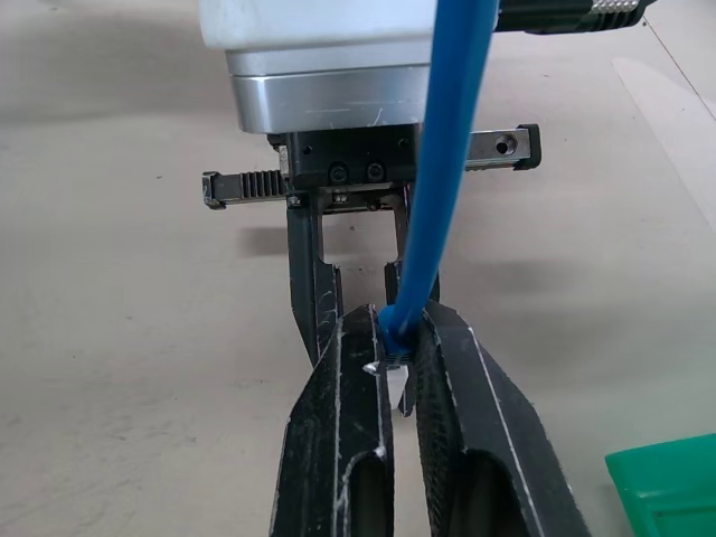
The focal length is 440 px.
The distance between the camera and the spot at column 379, row 84 comes out to 9.3 centimetres.
The spot at column 481, row 386 appears at a camera distance of 6.7 centimetres.
The estimated depth of the spot at column 342, row 16 from the camera is 8.1 centimetres.
